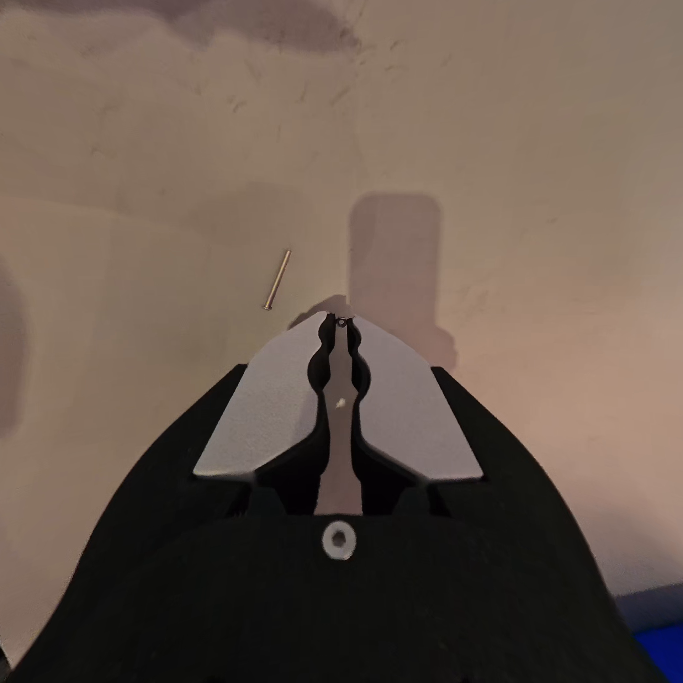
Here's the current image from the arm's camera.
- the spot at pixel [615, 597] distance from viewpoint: 17.2 cm
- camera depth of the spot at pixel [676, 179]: 14.6 cm
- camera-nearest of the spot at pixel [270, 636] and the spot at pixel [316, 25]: the spot at pixel [270, 636]
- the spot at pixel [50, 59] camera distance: 15.9 cm
